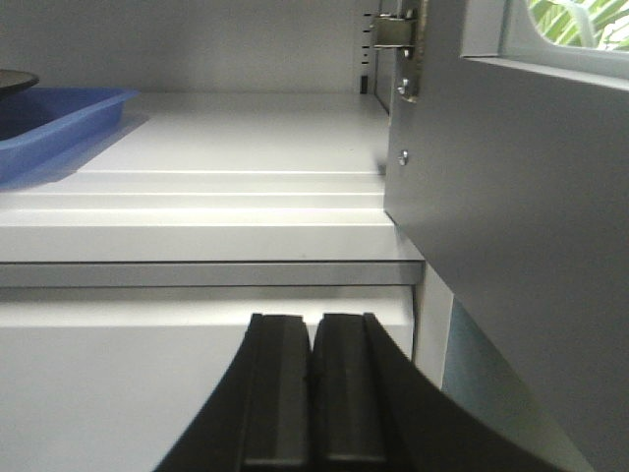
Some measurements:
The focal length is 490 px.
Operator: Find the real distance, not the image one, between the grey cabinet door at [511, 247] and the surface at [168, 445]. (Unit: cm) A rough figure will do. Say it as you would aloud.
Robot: Twenty-eight centimetres
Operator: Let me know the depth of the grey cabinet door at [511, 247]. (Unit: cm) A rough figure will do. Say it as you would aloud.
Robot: Eighteen centimetres
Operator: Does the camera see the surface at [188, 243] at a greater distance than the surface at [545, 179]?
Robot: Yes
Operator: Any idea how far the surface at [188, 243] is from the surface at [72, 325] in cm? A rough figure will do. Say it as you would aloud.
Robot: Nine centimetres
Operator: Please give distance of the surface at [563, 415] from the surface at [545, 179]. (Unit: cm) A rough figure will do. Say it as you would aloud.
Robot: Seven centimetres
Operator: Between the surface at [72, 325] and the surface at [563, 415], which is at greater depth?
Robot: The surface at [72, 325]
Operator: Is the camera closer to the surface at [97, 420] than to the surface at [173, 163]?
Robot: Yes
